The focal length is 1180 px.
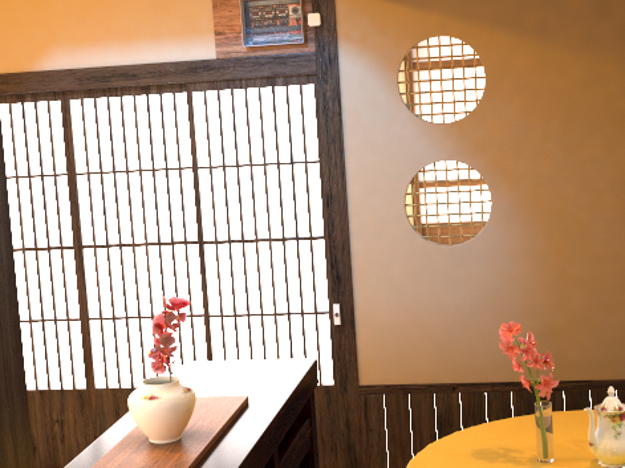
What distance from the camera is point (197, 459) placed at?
3.15 m

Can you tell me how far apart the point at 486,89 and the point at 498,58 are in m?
0.15

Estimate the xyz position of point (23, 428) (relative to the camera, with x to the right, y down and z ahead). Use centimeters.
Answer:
(-50, 34, 206)

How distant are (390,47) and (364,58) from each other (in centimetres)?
14

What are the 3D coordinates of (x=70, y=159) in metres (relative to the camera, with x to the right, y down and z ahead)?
(-1.24, -0.38, 6.05)

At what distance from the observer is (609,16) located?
5.44m

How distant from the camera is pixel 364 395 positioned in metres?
5.90

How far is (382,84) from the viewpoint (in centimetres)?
567

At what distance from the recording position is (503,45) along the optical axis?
5547 mm

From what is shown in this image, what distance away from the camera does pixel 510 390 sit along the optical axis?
576cm

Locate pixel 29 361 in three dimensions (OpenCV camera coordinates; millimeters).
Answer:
(-2013, 907, 8450)

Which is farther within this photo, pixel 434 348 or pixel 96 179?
pixel 96 179

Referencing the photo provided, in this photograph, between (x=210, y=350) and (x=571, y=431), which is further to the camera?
(x=210, y=350)

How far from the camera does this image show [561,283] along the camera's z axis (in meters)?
5.65

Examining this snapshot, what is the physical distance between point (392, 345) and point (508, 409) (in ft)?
2.13

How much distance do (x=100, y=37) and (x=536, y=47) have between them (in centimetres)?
216

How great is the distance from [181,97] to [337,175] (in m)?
2.46

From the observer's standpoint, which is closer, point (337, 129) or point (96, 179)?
point (337, 129)

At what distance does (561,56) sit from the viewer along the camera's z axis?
5505 millimetres

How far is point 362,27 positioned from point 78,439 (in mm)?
2625

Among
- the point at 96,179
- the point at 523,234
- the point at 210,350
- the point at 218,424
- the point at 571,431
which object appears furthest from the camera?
the point at 96,179

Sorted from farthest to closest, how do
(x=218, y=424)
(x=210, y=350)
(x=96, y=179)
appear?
(x=96, y=179) → (x=210, y=350) → (x=218, y=424)

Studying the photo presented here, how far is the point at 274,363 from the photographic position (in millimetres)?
4214
